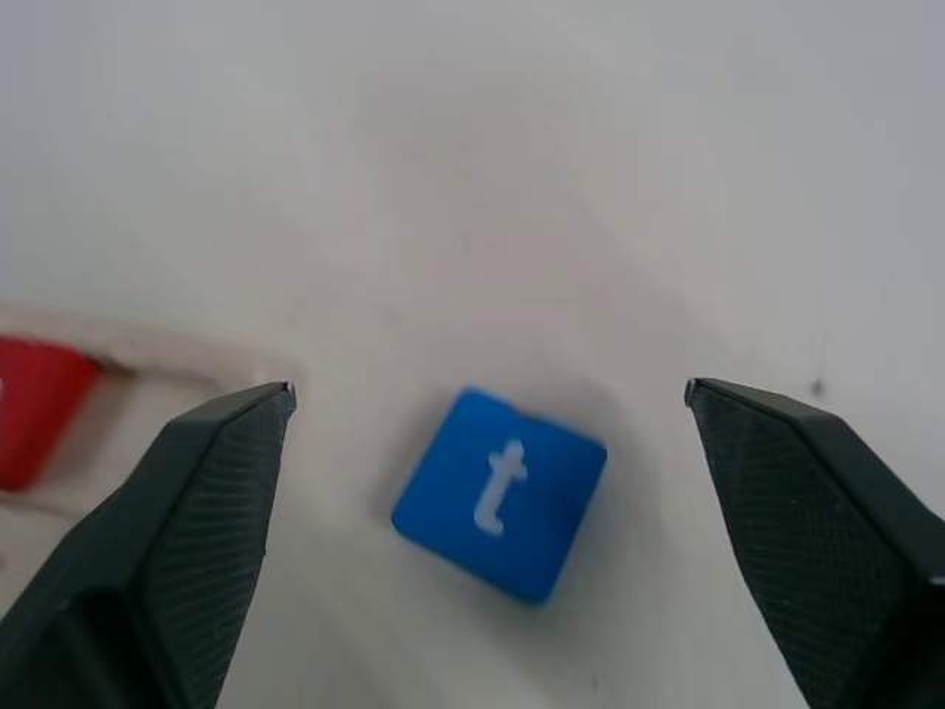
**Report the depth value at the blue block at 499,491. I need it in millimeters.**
115 mm

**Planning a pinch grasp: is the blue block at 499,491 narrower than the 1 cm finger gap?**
no

